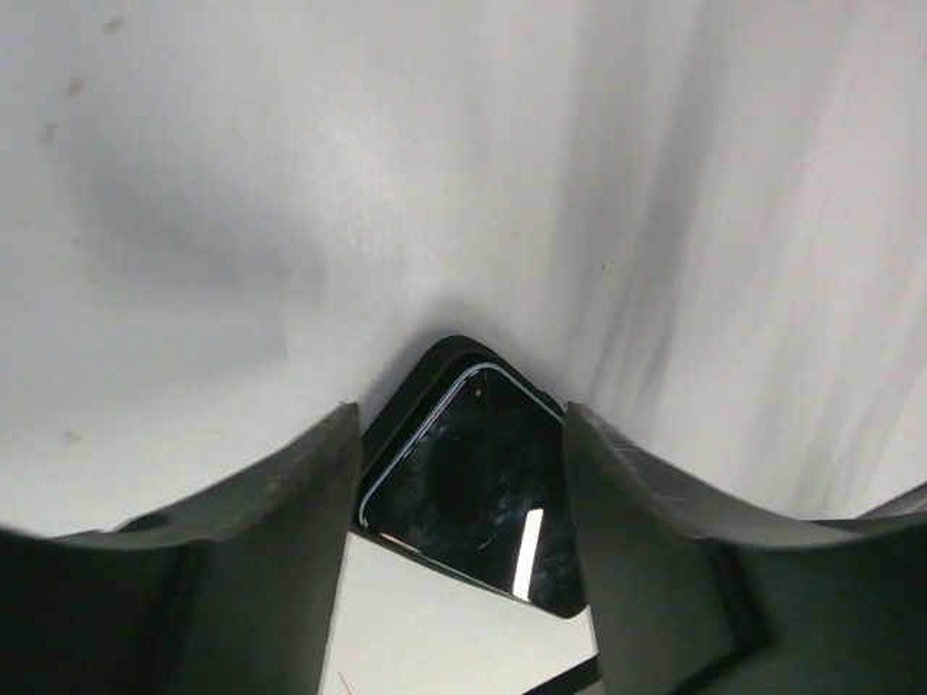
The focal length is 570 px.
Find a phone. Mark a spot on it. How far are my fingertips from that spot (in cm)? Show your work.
Where the fingertips would meet: pixel (458, 408), depth: about 14.9 cm
Phone: pixel (461, 491), depth: about 19.8 cm
Ahead = object depth - fingertip depth = 19.8 - 14.9 = 4.9 cm
Right of the fingertips: about 0.0 cm
Down from the fingertips: about 3.5 cm
Distance = sqrt(ahead^2 + right^2 + down^2) = sqrt(4.9^2 + 0.0^2 + 3.5^2) = 6.0 cm
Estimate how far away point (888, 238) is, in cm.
34.3
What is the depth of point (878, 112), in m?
0.287
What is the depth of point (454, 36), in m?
0.157
